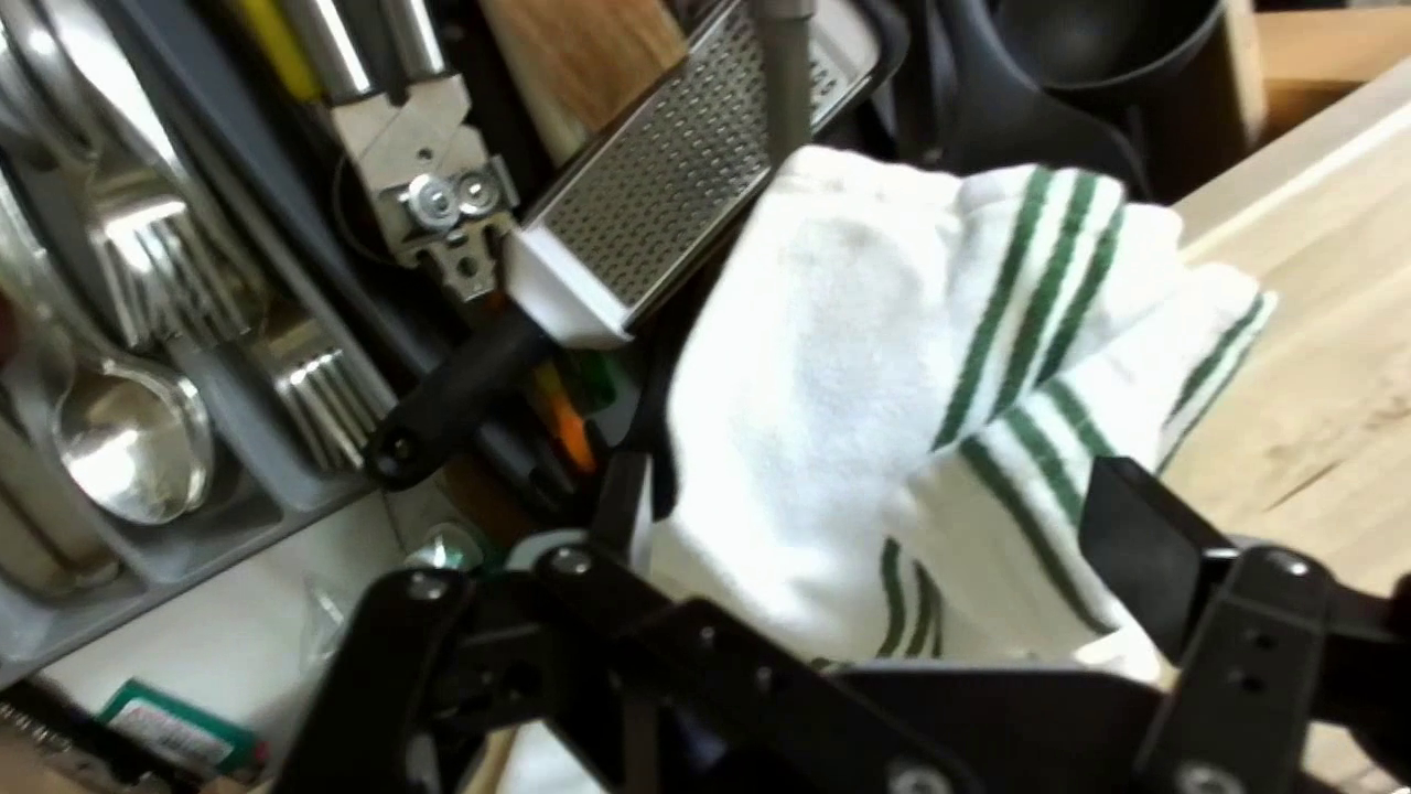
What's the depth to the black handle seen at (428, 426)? 321 mm
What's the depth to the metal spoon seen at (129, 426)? 326 mm
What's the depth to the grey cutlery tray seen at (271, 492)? 346 mm
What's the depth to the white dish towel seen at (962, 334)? 221 mm
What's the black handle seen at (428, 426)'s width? 27 mm
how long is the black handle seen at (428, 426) 90 mm
